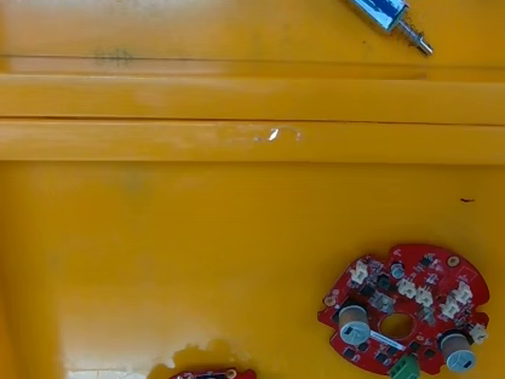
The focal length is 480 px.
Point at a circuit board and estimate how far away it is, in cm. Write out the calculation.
Pixel: (436, 292)
Endpoints: (321, 309), (477, 309)
Span in the image = 477 − 321 = 156 px
Real span ≈ 8.7 cm
Distance from the camera = focal length × real span ÷ span in the image = 480 × 8.7 ÷ 156 = 26.8 cm
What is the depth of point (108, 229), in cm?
25.1
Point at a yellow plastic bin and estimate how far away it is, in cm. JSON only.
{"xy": [174, 139], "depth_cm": 17.4}
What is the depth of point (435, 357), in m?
0.279
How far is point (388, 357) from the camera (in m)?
0.282
